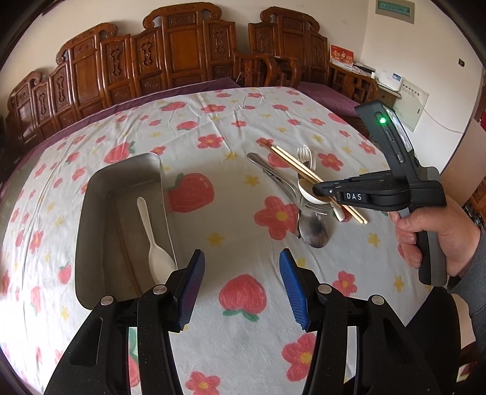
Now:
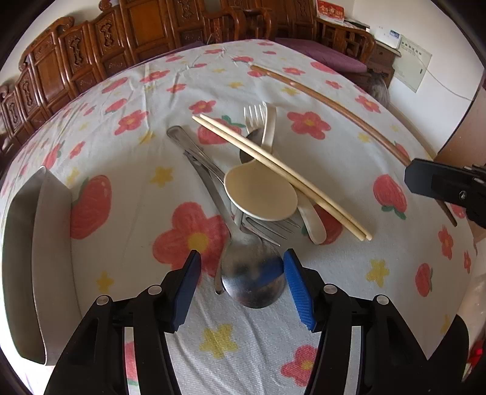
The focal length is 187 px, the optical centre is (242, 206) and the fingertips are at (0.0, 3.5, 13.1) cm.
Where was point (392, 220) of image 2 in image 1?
[379, 215]
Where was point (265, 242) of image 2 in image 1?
[318, 215]
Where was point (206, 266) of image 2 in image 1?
[288, 227]
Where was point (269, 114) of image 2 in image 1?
[312, 153]
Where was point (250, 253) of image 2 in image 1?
[313, 218]
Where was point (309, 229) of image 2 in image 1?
[336, 212]
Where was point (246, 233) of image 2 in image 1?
[308, 211]
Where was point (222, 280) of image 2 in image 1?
[299, 232]
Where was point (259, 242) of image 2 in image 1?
[315, 215]
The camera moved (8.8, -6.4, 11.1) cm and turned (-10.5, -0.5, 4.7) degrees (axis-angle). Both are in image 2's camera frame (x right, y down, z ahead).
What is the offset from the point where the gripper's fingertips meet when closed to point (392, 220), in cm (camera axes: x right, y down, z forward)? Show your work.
In image 1: (379, 215)
Lens distortion: too large to triangulate
Depth ≈ 13.9 cm
Right of the camera ≈ 14.6 cm
Down from the camera ≈ 1.4 cm
From the fingertips = (right, down, depth) - fingertips = (14.6, 1.4, 13.9) - (0.0, 3.5, 13.1) = (14.6, -2.1, 0.8) cm
Would the fingertips close on that exact spot? no
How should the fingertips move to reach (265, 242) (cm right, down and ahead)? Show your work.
In image 1: (318, 215)
Lens distortion: small
With the camera's turn undone = (318, 215) rotated by (10.5, 0.5, -4.7) degrees = (320, 174)
Parallax in y = 174 - 242 = -68 px
Pixels from centre = 174 - 206 = -32 px
Depth = (focal length × move down - pixels from centre × move ahead) / parallax = (187 × (-6.4) - (-32) × 11.1) / (-68) = (-1196.8 - (-355.2)) / (-68) = -841.6 / (-68) = 12.4 cm
Right of the camera = (x - centre x) × depth / focal length = (265 - 242) × 12.4 / 187 = 1.5 cm
Down from the camera = (y - centre y) × depth / focal length = (242 - 206) × 12.4 / 187 = 2.4 cm
From the fingertips = (right, down, depth) - fingertips = (1.5, 2.4, 12.4) - (0.0, 3.5, 13.1) = (1.5, -1.1, -0.7) cm
Would the fingertips close on that exact spot? maybe
